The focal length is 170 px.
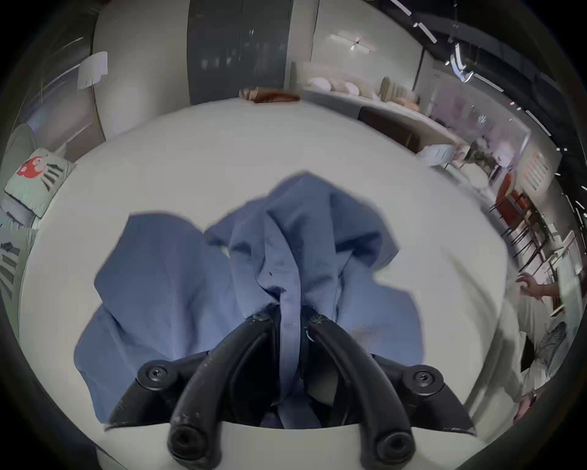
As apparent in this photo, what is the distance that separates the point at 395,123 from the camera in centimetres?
114.5

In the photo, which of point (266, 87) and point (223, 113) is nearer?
point (223, 113)

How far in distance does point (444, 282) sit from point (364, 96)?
3315 mm

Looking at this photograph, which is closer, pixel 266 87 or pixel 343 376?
pixel 343 376

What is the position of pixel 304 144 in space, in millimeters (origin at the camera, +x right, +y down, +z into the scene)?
(23, -193, 341)

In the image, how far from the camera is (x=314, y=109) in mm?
643

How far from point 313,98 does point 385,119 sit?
1229mm

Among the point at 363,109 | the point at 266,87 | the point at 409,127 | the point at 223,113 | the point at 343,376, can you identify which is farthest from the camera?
the point at 266,87

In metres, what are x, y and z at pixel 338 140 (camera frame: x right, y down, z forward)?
(0.110, -0.233, 0.385)

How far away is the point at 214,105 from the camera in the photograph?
655 mm

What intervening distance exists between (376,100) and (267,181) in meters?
3.483

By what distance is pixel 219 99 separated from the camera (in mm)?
1864

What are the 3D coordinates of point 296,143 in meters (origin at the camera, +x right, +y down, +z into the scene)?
(0.004, -0.191, 0.336)

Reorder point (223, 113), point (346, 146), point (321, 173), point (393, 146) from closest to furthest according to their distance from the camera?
point (321, 173) < point (346, 146) < point (393, 146) < point (223, 113)

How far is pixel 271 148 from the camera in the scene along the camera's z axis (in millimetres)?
311

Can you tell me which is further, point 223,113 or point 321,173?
point 223,113

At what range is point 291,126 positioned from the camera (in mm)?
420

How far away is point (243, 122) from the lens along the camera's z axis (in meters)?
0.428

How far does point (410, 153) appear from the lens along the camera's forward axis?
1.494ft

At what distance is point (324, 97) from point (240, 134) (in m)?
2.099

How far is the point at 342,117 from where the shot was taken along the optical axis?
0.607 meters

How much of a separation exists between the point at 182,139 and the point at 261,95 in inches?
22.46

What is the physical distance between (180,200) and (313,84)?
2.828 m
